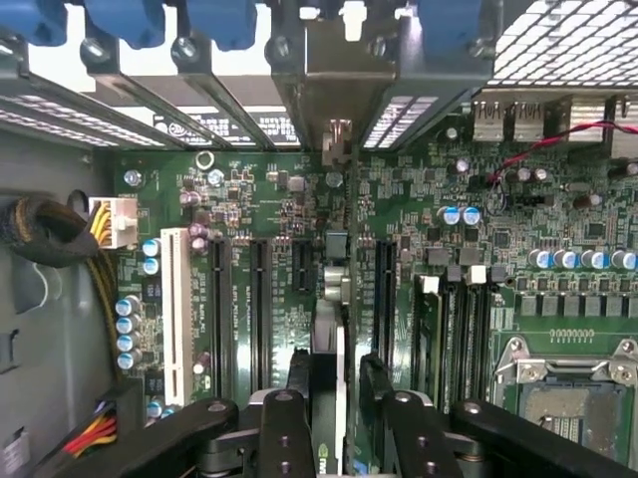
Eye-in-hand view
If you stretched a string from the surface at (x=113, y=185) straight to the surface at (x=159, y=155), how long would it be?
a: 4.9 cm
b: 2.8 cm
c: 1.6 cm
d: 8.6 cm
Answer:
b: 2.8 cm
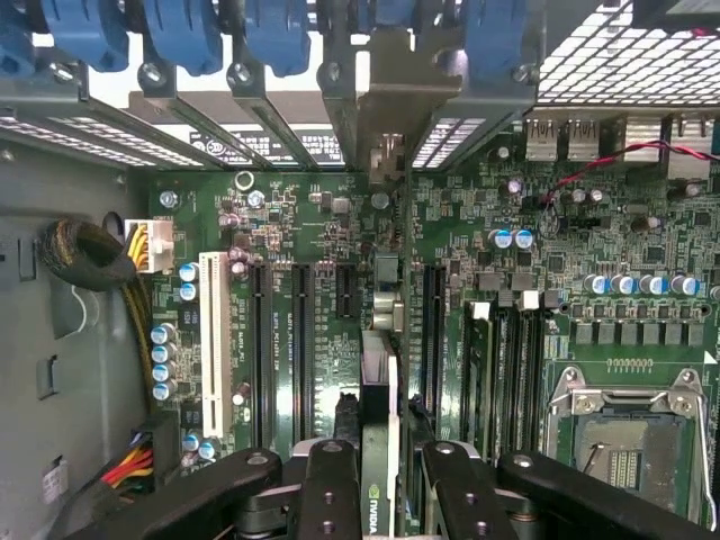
If you stretched a string from the surface at (x=466, y=487) straight to the surface at (x=516, y=234), how long would it be?
a: 4.5 cm
b: 9.6 cm
c: 13.9 cm
d: 6.6 cm
Answer:
c: 13.9 cm
